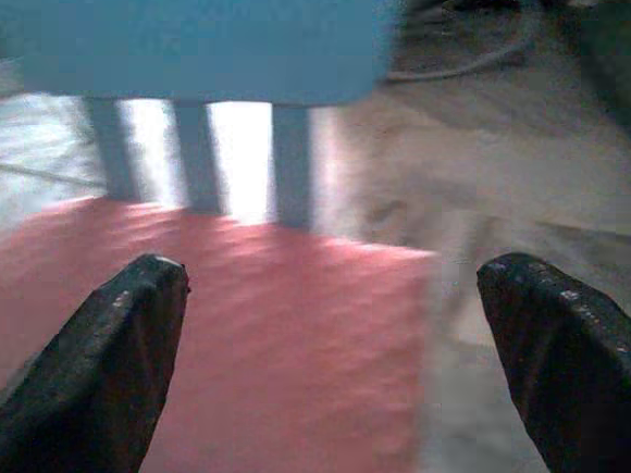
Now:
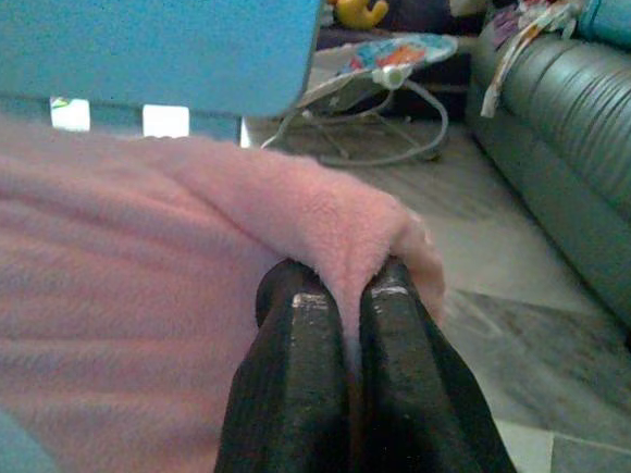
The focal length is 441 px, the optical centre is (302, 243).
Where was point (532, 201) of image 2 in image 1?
out of view
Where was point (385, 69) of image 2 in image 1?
out of view
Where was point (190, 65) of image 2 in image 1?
[257, 62]
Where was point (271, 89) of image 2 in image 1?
[346, 81]
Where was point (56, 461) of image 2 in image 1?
out of view
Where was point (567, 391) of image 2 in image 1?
out of view
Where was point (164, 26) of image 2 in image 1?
[225, 22]
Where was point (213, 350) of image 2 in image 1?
out of view
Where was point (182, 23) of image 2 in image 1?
[244, 17]
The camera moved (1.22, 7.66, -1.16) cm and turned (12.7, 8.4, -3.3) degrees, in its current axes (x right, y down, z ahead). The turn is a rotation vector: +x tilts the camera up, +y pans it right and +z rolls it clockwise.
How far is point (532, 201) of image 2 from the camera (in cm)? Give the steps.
Match in image 1: out of view, so can't triangulate
Estimated depth ≈ 102.0 cm
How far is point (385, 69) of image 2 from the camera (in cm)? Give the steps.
Match in image 1: out of view, so can't triangulate
Estimated depth ≈ 122.6 cm
